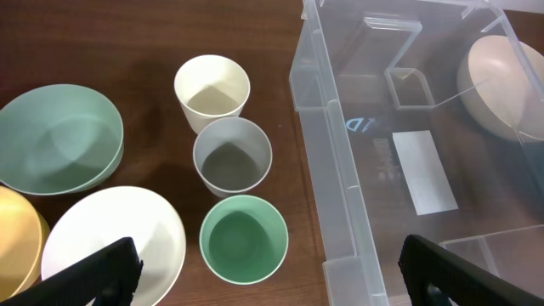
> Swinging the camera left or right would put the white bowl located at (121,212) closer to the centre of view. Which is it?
left
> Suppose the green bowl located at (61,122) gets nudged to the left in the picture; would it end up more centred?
no
